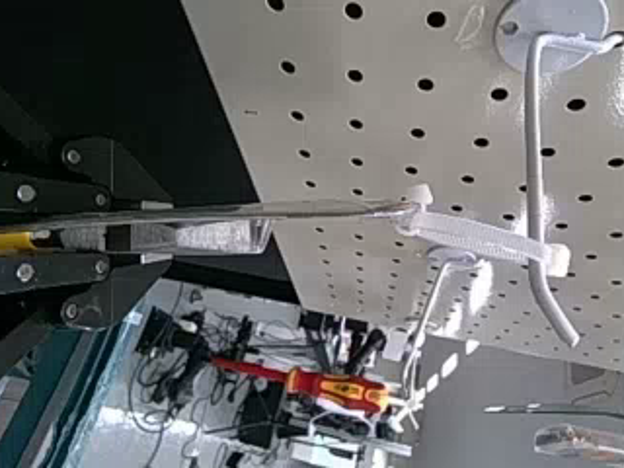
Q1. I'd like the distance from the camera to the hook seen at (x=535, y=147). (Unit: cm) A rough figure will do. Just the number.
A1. 11

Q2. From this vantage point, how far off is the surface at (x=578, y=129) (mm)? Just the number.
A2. 165

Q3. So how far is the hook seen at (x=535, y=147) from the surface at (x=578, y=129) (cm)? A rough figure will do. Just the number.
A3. 7

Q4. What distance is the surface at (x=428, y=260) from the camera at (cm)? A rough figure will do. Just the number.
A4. 31

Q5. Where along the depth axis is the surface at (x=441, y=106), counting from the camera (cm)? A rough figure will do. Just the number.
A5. 17

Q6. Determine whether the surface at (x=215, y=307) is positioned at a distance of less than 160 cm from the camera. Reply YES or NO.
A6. NO

